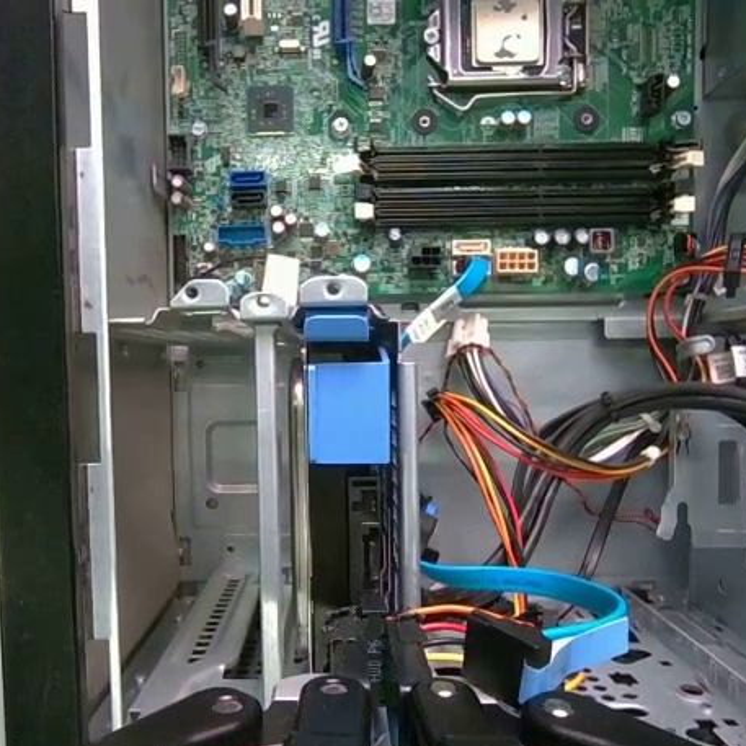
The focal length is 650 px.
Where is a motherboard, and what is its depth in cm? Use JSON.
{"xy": [386, 142], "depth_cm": 30.5}
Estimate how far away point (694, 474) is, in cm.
26.7
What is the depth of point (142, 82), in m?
0.277
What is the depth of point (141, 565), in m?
0.255
